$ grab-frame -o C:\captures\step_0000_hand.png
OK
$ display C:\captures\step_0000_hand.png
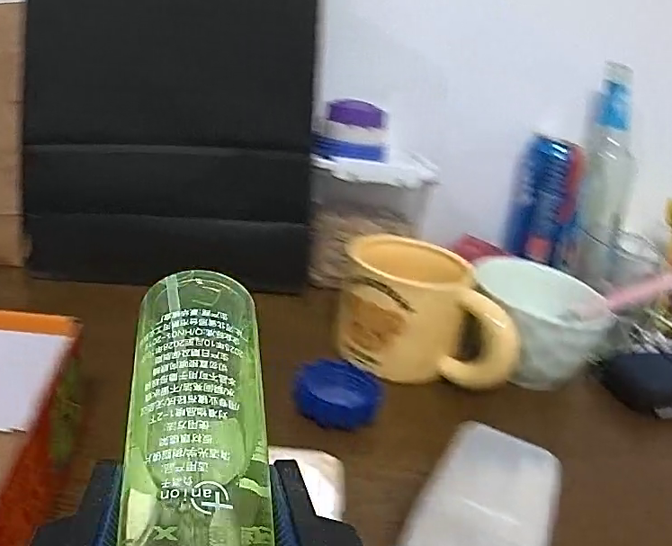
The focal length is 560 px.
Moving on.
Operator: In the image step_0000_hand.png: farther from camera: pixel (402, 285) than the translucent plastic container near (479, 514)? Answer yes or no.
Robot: yes
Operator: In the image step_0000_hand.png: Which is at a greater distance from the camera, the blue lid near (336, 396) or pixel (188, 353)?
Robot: blue lid near (336, 396)
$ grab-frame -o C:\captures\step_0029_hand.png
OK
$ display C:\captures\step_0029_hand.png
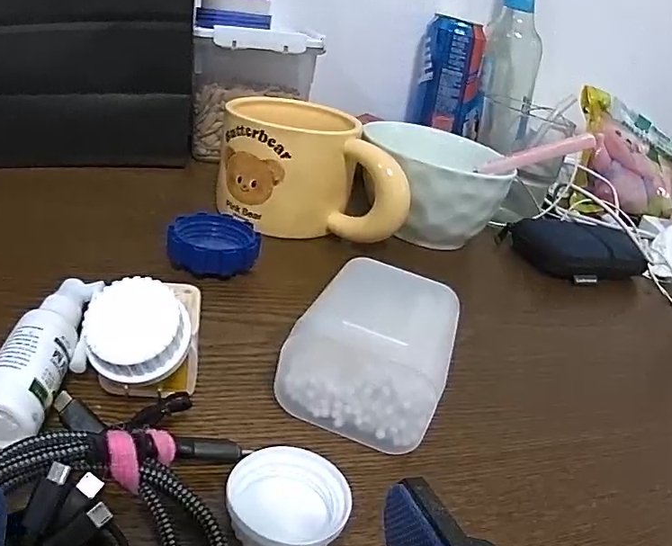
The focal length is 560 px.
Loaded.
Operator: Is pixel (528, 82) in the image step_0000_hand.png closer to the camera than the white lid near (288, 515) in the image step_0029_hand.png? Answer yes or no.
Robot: no
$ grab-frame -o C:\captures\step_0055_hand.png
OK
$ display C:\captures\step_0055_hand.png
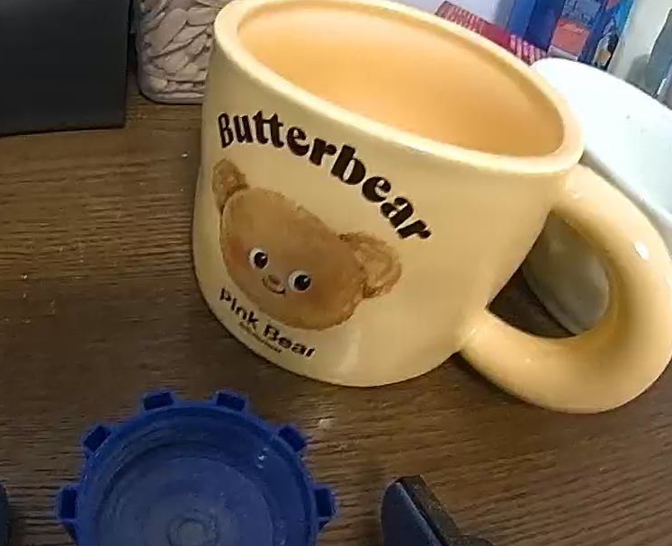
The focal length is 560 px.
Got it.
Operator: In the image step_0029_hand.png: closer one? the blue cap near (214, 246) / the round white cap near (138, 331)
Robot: round white cap
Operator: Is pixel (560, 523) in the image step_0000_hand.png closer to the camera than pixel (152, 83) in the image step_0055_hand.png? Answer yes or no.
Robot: no
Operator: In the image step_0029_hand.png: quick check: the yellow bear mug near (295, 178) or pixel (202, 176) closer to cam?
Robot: yellow bear mug near (295, 178)
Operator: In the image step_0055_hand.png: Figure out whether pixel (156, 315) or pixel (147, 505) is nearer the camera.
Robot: pixel (147, 505)
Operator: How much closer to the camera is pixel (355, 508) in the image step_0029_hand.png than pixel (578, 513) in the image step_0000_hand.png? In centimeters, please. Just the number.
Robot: 9.8
